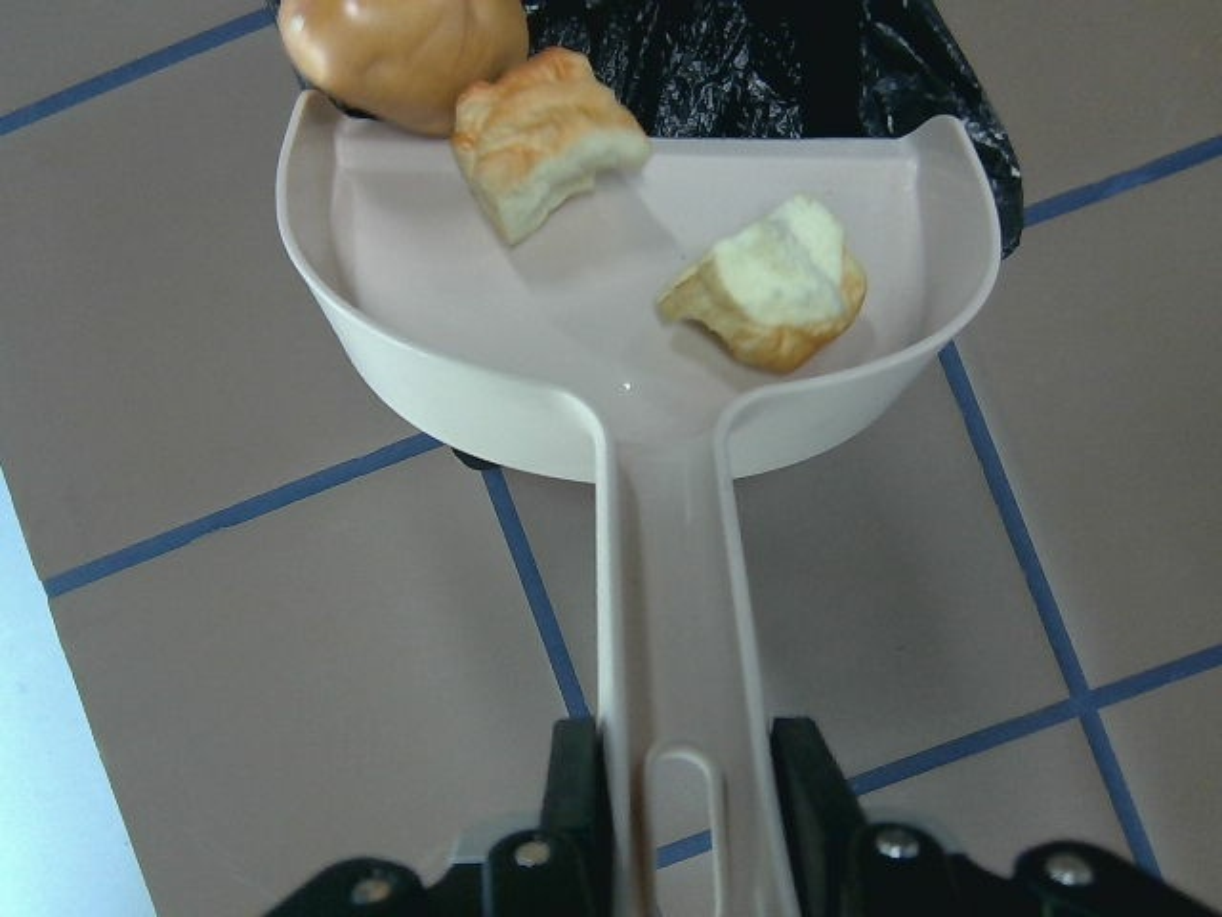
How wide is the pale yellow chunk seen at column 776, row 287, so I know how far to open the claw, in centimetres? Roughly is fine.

roughly 5 centimetres

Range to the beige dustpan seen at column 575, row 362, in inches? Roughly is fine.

The depth is 10 inches.

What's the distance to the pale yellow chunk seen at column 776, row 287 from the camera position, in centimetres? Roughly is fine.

That's 26 centimetres.

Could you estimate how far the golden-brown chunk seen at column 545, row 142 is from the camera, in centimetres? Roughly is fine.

27 centimetres or so.

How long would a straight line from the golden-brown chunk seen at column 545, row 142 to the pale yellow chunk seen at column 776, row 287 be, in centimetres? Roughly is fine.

Roughly 8 centimetres in a straight line.

